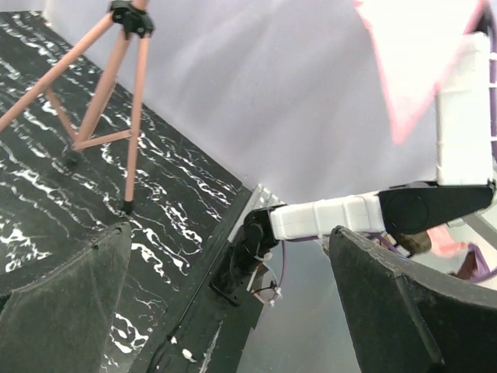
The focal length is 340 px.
Distance, please: fingertips to the stand leg @ (142,50).
Options: 40.4 cm | 26.3 cm
40.4 cm
From the wrist camera, does the pink page @ (417,27) show up left or right of the gripper?
Options: right | left
right
How much more forward travel do the fingers need to be level with the pink page @ (417,27)?
Options: 130.1 cm | 31.6 cm | 50.6 cm | 81.2 cm
31.6 cm
